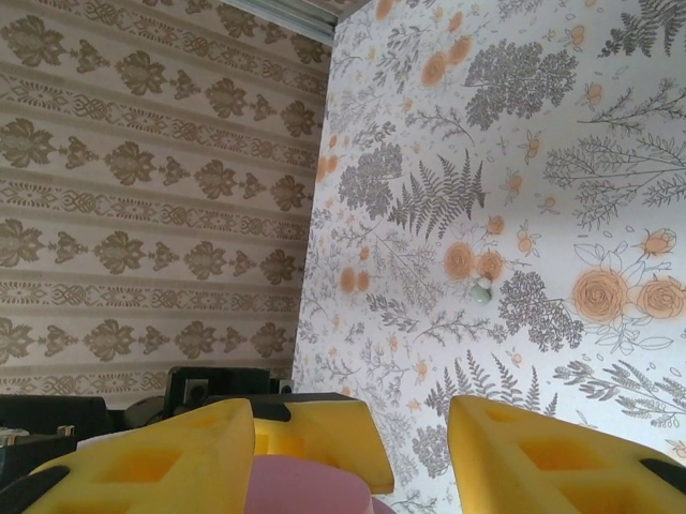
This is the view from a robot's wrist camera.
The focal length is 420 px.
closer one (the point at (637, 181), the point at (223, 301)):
point at (637, 181)
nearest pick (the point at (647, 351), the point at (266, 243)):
point at (647, 351)
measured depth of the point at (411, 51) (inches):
21.5
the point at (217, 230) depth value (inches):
29.0
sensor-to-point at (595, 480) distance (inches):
2.3
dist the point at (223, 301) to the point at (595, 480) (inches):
29.2
